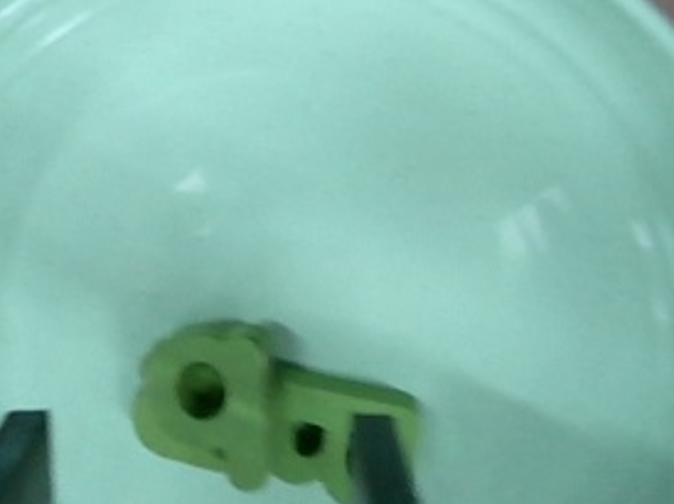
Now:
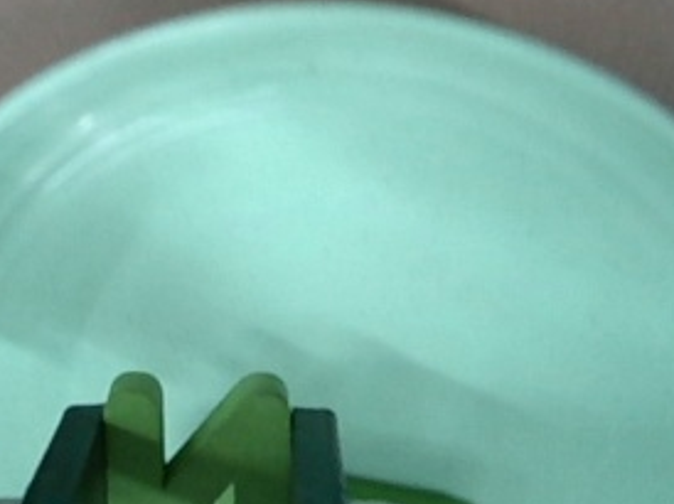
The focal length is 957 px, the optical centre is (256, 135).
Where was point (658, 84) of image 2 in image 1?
out of view
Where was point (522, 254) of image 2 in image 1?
[462, 131]
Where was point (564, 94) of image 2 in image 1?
out of view
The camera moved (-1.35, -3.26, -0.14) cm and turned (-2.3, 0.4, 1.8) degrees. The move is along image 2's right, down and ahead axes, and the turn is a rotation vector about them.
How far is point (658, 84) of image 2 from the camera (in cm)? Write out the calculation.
Same point in image 1: out of view, so can't triangulate
Depth by eye ≈ 18.0 cm
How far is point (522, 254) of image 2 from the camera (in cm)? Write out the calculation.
Same point in image 1: (462, 131)
Lens distortion: small
Without the rotation = (462, 131) rotated by (2.3, -0.4, -1.8) degrees = (454, 86)
Disparity in y = 86 − 254 = -168 px
Pixels from centre = 86 − 135 = -49 px
Depth = (focal length × move down − pixels from centre × move ahead) ÷ disparity = (957 × (-3.26) − (-49) × (-0.14)) ÷ (-168) = (-3119.82 − 6.86) ÷ (-168) = -3126.68 ÷ (-168) = 18.6 cm
